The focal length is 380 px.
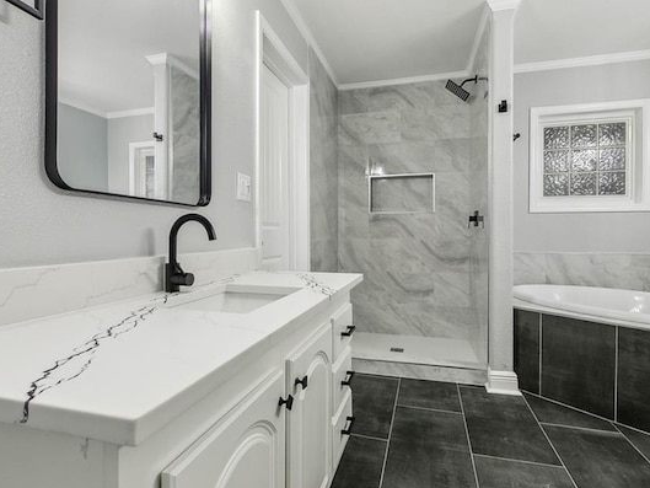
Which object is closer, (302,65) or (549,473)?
(549,473)

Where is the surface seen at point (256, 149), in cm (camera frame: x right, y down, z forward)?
(-34, -47, 190)

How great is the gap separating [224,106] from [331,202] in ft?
6.06

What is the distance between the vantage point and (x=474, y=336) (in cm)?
311

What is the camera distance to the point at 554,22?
100 inches

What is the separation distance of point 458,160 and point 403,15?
4.40ft

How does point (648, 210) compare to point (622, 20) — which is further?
point (648, 210)

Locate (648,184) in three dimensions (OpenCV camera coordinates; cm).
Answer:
(253, -46, 295)

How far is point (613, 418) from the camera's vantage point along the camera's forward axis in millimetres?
1984

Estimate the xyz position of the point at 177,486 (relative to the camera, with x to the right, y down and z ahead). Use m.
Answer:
(-0.19, 0.31, 0.50)

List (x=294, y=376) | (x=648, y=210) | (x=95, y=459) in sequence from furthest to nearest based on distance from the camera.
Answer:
(x=648, y=210) → (x=294, y=376) → (x=95, y=459)

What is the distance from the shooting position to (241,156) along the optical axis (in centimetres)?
177

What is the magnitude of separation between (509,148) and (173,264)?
6.87 ft

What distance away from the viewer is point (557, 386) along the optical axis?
7.28 feet

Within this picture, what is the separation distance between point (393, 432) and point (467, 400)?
633 mm

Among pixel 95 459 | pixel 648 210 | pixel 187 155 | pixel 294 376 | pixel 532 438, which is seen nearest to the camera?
pixel 95 459

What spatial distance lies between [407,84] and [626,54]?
1.68m

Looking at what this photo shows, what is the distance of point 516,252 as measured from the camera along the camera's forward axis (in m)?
3.17

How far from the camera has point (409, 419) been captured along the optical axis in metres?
2.00

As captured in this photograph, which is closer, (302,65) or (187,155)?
(187,155)

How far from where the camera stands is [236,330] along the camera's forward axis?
72 centimetres

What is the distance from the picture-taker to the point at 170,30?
1267 mm

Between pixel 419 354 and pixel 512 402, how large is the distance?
2.44 ft
